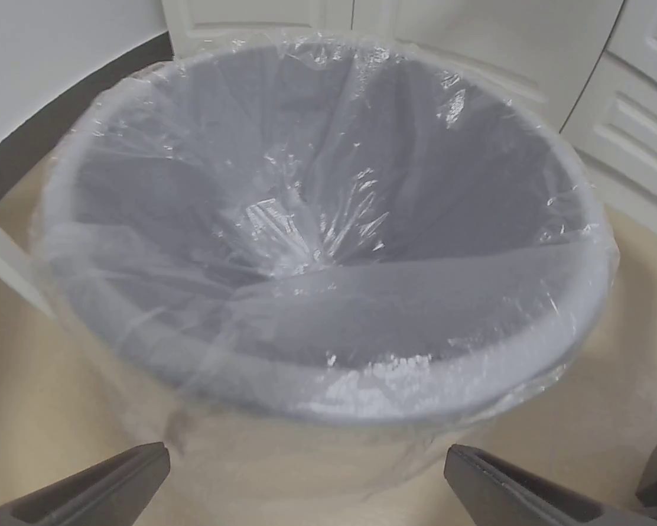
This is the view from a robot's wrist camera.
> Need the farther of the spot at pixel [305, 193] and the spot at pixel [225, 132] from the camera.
the spot at pixel [305, 193]
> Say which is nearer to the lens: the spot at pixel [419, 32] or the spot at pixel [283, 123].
the spot at pixel [283, 123]
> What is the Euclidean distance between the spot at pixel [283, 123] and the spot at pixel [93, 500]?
approximately 215 mm
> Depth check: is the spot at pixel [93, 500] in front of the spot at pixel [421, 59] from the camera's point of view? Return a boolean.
true
